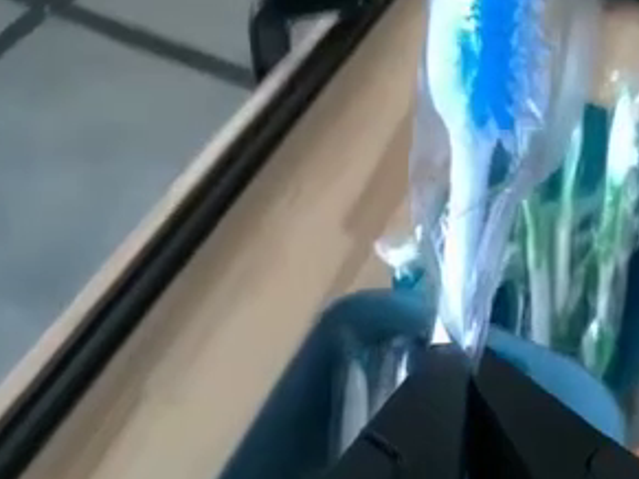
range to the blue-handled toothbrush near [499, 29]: 10.0 centimetres.
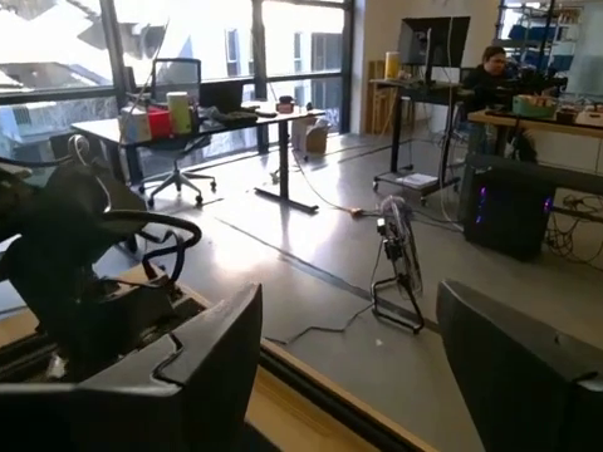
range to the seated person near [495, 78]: 329.3 centimetres.
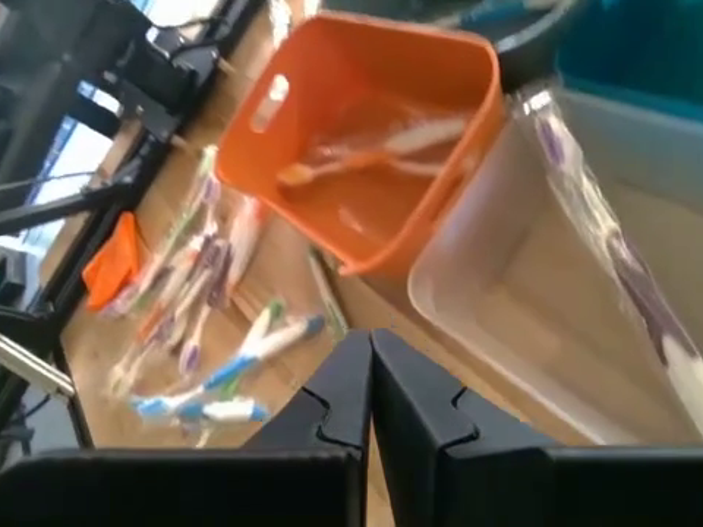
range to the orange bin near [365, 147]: 36.0 centimetres.
